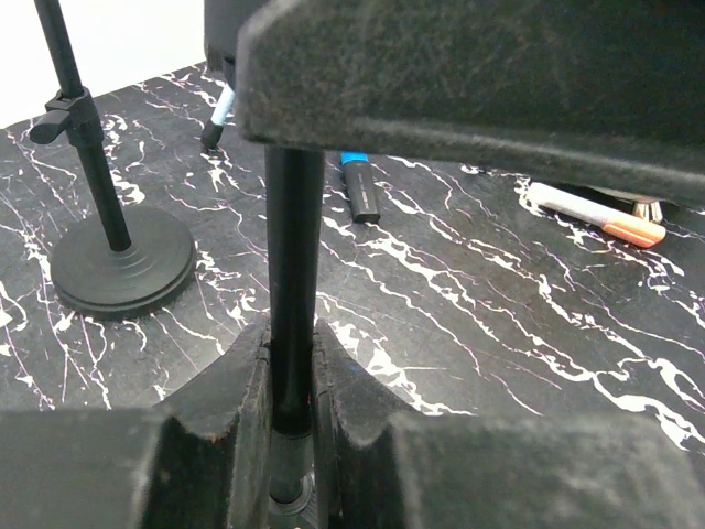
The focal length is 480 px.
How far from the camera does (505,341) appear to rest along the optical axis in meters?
0.367

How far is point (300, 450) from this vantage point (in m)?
0.127

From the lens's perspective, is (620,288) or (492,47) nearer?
(492,47)

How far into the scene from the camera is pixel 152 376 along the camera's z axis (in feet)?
1.005

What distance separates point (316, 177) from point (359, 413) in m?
0.038

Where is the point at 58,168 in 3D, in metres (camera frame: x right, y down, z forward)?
(-0.288, -0.095, 0.437)

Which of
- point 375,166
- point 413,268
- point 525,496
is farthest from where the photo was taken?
point 375,166

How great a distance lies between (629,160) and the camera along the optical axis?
6.0 cm

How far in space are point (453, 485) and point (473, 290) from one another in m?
0.377

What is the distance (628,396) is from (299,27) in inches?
14.87

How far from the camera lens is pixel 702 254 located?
463 millimetres

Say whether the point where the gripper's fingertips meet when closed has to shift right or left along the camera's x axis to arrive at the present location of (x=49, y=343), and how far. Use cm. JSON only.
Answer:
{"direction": "left", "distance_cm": 19.3}

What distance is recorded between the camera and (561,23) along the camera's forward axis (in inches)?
2.03

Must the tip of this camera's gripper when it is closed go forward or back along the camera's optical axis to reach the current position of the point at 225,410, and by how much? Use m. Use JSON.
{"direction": "back", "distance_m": 0.075}

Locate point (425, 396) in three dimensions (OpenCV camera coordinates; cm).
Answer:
(4.9, 8.9, 32.7)

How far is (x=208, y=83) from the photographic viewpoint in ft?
1.889

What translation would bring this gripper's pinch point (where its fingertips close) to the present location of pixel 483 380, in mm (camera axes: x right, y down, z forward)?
(109, 61, 193)

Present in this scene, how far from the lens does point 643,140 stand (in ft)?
0.197

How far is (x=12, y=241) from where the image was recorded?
0.366 metres

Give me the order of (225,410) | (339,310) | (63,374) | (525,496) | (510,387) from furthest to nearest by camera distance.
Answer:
(339,310) > (510,387) > (63,374) > (225,410) > (525,496)

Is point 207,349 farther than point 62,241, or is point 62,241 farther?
point 62,241

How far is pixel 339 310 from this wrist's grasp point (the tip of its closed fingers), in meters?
0.219

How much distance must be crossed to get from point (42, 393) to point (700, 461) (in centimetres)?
42.3

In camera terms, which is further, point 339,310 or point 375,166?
point 375,166

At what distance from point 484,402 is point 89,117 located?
0.310 meters

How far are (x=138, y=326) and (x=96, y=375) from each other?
0.044 m

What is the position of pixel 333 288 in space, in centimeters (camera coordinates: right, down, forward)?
(-1.6, 1.9, 37.9)
